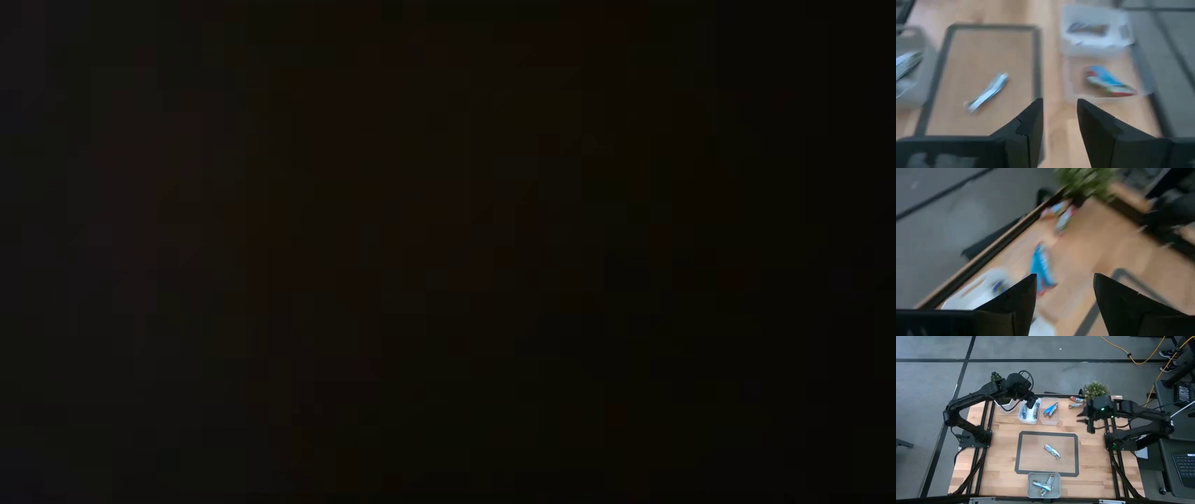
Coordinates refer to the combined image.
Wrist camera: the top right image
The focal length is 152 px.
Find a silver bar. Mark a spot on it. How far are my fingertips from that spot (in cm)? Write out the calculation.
Where the fingertips would meet: at (1059, 109), depth ≈ 10.9 cm
Silver bar: at (987, 93), depth ≈ 38.7 cm
Ahead = object depth − fingertip depth = 38.7 − 10.9 = 27.8 cm
Right of the fingertips ≈ -15.8 cm
Down from the fingertips ≈ 0.8 cm
Distance = √(ahead² + right² + down²) = √(27.8² + (-15.8)² + 0.8²) = 32.0 cm
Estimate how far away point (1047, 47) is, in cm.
48.5
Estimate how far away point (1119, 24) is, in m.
0.473
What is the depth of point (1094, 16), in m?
0.475
